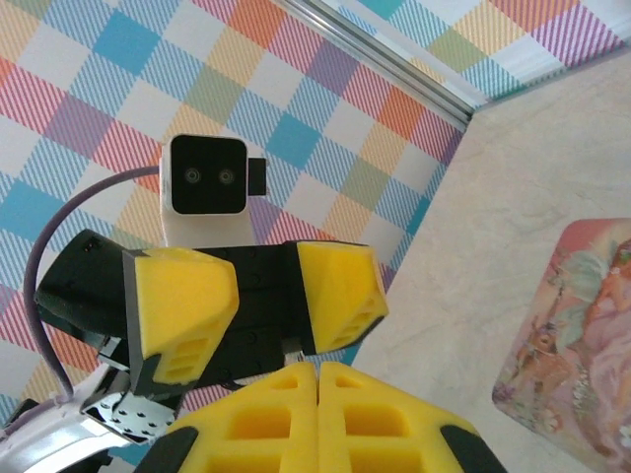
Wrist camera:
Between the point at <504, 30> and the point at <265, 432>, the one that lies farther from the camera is the point at <504, 30>.
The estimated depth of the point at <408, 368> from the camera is 58.9 cm.
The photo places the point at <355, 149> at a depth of 81.9 cm.
